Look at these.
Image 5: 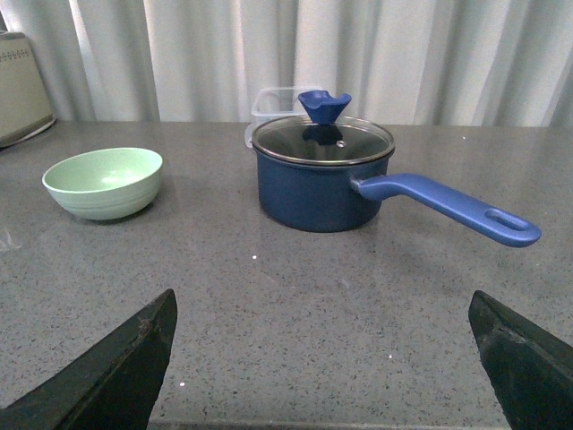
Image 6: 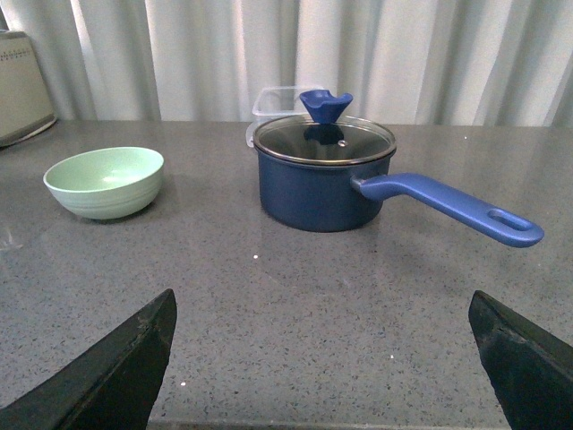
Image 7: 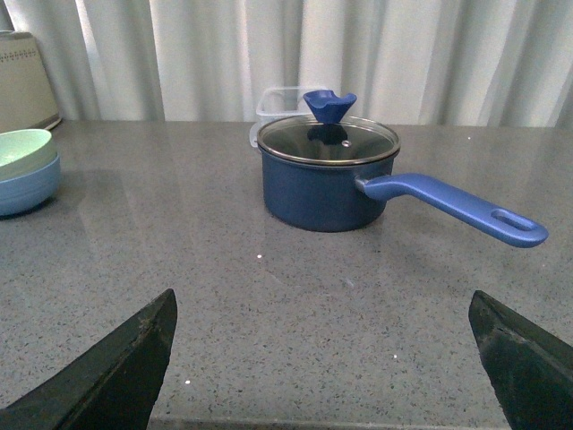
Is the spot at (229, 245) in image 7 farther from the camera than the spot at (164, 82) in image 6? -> No
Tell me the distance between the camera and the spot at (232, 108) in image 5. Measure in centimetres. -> About 80.4 centimeters
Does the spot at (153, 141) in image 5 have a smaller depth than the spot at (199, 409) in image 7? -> No
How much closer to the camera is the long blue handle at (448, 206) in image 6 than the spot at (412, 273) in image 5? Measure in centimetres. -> 7.6 centimeters
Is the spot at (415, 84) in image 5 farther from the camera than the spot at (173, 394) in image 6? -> Yes
